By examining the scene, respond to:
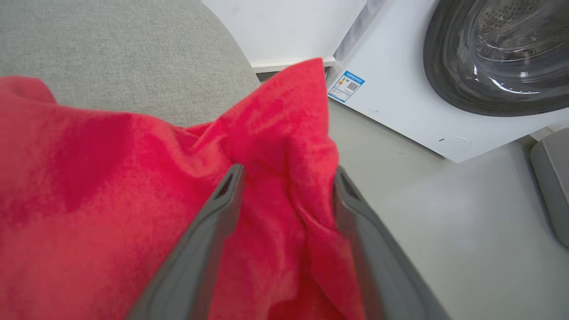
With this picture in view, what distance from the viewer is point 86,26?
171 millimetres

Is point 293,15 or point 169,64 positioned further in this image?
point 293,15

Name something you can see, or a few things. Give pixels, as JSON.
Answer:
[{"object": "pale floor", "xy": [444, 222]}, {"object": "white washing machine", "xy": [489, 58]}, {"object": "red garment", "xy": [88, 186]}]

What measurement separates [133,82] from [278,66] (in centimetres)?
52.1

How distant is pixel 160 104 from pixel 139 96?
0.015m

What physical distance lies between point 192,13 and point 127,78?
0.478ft

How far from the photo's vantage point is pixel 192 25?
0.753ft

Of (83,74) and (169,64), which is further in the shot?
(169,64)

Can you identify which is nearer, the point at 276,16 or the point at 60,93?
the point at 60,93

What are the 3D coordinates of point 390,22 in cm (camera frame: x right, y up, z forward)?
(27.8, 35.1, 55.5)

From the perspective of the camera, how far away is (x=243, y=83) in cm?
21.9

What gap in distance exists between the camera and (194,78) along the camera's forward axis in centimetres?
18.8

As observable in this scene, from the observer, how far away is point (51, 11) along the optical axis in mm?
166

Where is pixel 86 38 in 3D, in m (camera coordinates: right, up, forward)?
(-0.156, 0.094, 0.165)

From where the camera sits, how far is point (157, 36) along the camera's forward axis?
0.196 metres

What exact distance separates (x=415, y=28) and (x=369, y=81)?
0.181 m

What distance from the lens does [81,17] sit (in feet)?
0.573

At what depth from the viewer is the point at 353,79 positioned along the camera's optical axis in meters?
0.694
